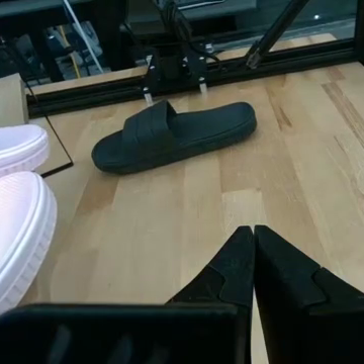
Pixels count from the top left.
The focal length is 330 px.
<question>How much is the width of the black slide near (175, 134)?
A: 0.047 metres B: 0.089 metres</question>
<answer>B: 0.089 metres</answer>
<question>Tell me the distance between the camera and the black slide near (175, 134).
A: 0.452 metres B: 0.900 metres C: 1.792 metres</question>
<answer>A: 0.452 metres</answer>
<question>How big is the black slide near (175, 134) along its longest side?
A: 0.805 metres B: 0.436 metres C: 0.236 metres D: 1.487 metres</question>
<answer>C: 0.236 metres</answer>
